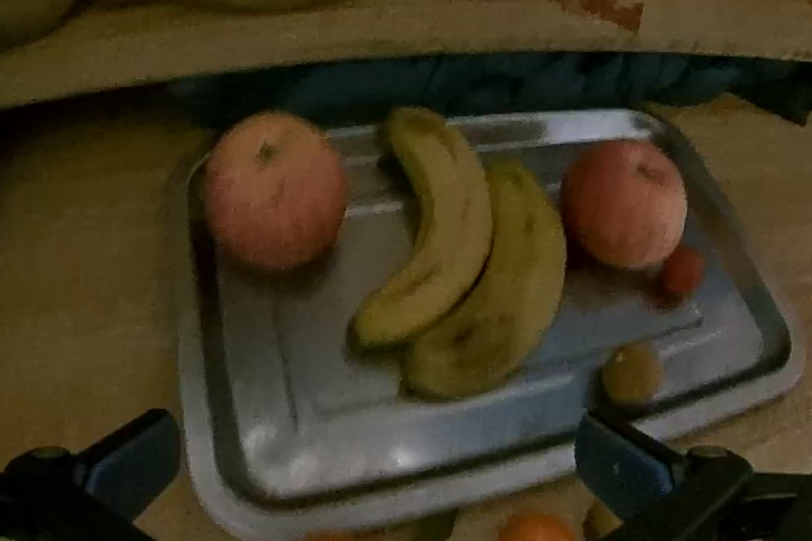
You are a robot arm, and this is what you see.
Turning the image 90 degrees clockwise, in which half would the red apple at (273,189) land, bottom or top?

top

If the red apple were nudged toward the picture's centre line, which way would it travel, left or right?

right

